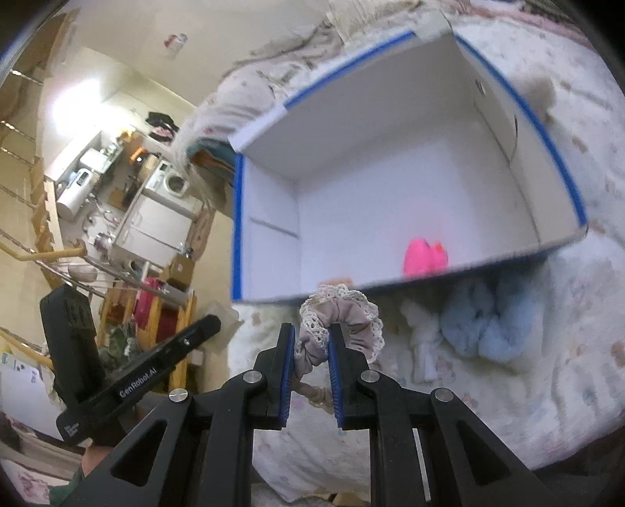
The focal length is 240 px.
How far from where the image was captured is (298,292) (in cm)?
35.1

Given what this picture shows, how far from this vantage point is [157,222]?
2.307m

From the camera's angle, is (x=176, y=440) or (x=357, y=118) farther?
(x=357, y=118)

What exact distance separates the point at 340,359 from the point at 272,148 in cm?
31.9

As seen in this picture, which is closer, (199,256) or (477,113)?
(477,113)

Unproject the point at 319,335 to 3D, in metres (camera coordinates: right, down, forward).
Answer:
(0.003, 0.039, 0.108)

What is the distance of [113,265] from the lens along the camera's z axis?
195.7 cm

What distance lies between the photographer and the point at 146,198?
226.6 cm

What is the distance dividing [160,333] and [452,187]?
1.939m

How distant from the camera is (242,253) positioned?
0.940ft

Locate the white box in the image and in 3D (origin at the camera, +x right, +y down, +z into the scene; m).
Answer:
[270,222], at (-0.060, -0.045, 0.339)

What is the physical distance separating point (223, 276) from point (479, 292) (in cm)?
168.0

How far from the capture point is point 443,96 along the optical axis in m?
0.224

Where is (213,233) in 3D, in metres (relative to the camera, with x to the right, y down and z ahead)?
(-0.945, -0.204, 2.159)

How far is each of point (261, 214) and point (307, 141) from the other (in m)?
0.125

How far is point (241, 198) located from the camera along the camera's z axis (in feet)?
1.008

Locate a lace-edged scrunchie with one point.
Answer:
(339,316)

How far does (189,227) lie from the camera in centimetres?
266.7

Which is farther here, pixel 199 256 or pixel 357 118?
pixel 199 256
